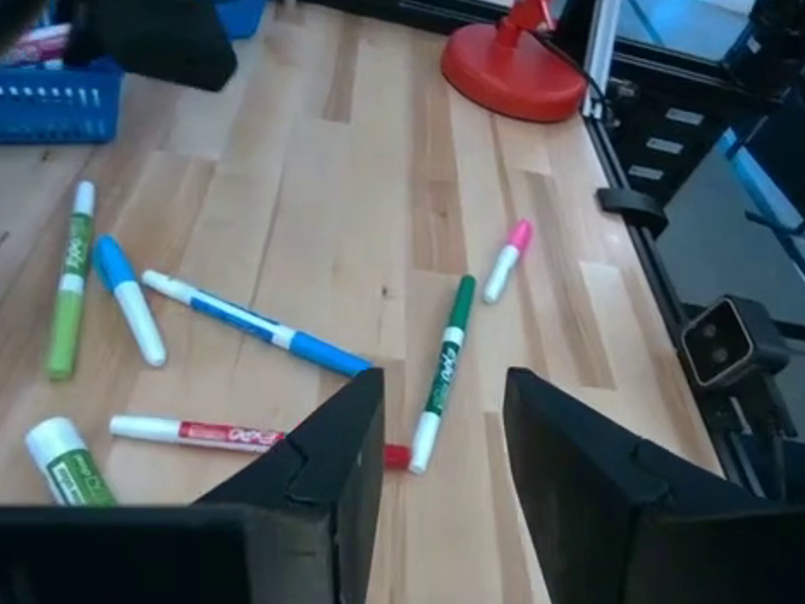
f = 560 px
Operator: Would the cap near (522,233) survive a crop that discards everything to the left of the gripper?
(a) yes
(b) no
Robot: (a)
Operator: If the blue marker near (293,339) and the cap near (522,233) traded places, would the cap near (522,233) end up to the left or right of the blue marker near (293,339)?
(a) right
(b) left
Robot: (b)
Operator: Suppose I rotate this shot 90° clockwise to make it portrait. Will the green marker near (425,434) sit lower or higher in the frame than the blue marker near (293,339)?
(a) higher
(b) lower
Robot: (b)
